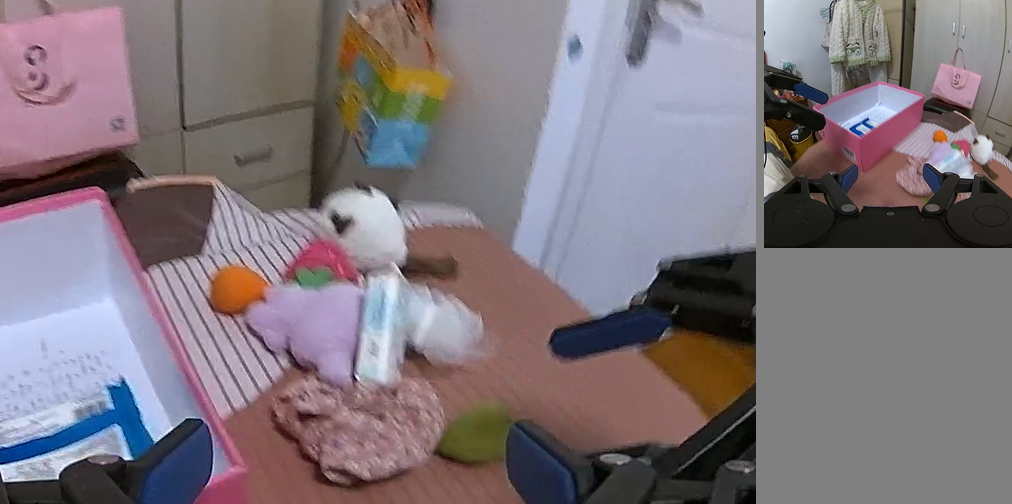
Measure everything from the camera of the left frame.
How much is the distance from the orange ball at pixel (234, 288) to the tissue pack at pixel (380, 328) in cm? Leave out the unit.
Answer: 13.1
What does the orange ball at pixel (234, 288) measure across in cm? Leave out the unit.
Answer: 4.1
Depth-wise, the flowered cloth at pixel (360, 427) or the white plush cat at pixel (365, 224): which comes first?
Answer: flowered cloth
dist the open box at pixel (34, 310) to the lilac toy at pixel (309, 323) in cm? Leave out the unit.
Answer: 23.1
